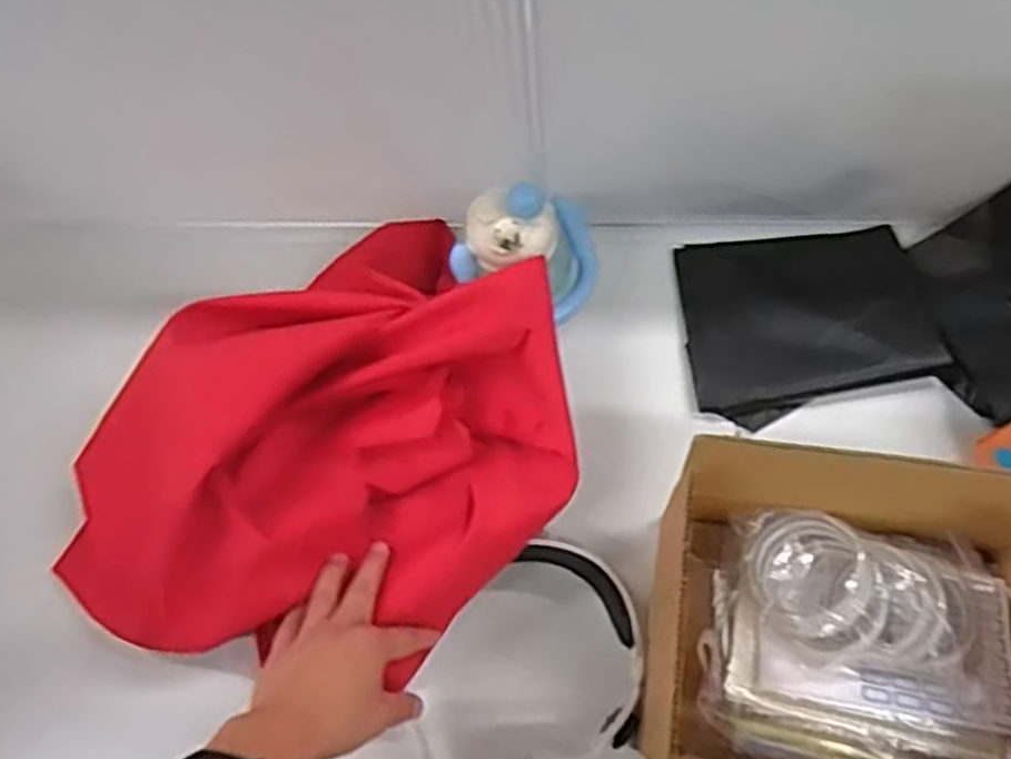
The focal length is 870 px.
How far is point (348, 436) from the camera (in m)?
0.642
